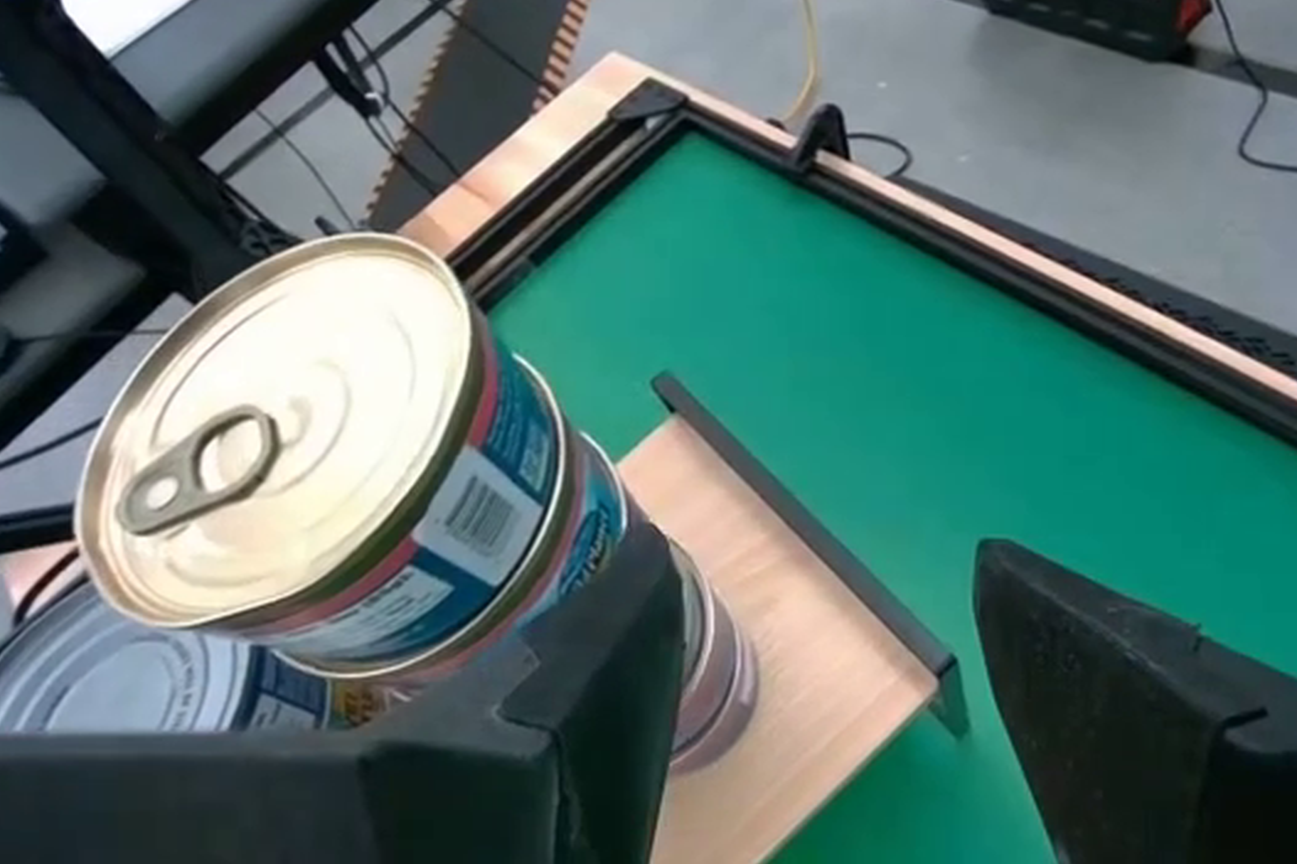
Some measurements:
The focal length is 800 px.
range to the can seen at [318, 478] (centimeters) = 15
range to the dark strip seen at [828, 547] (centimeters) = 35
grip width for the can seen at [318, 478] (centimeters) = 8
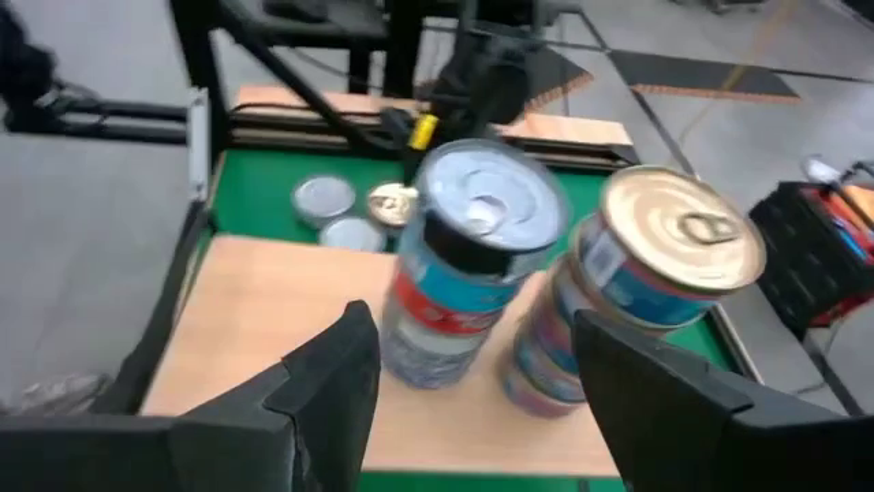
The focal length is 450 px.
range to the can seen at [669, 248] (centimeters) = 22
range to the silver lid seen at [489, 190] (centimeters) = 25
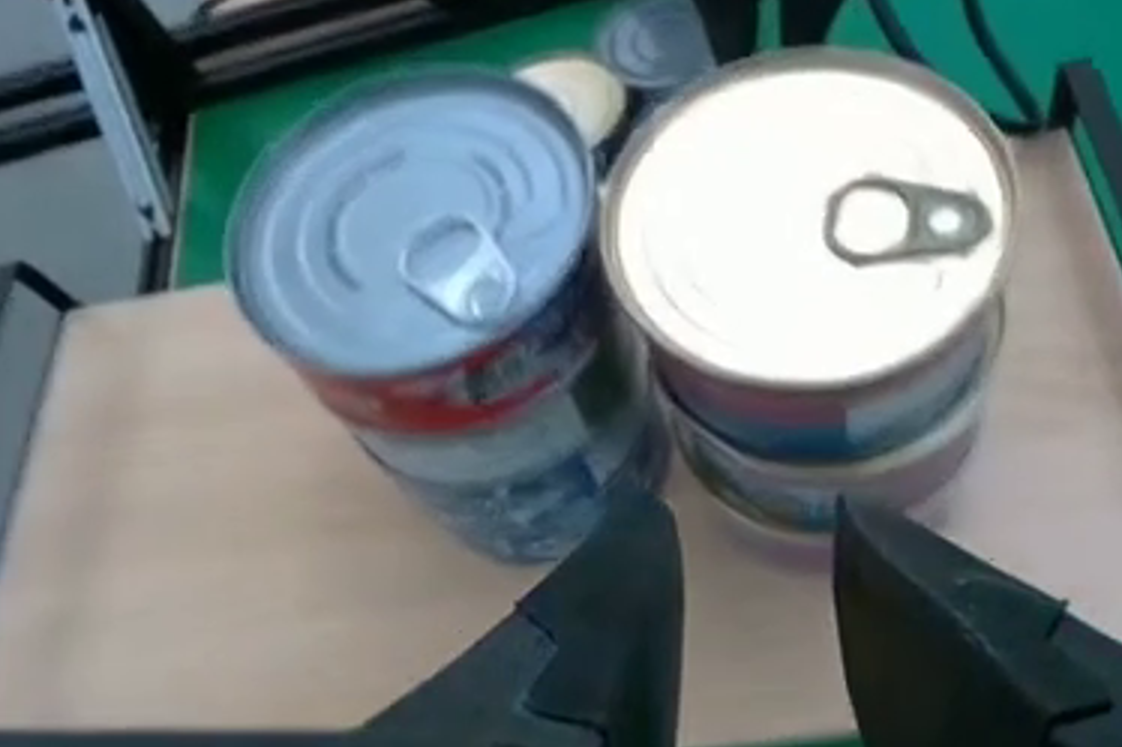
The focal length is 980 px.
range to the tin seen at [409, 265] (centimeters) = 21
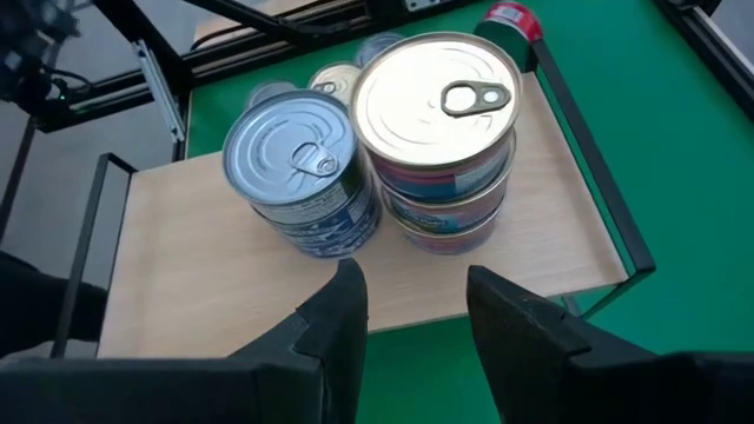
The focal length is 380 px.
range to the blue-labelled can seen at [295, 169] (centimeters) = 23
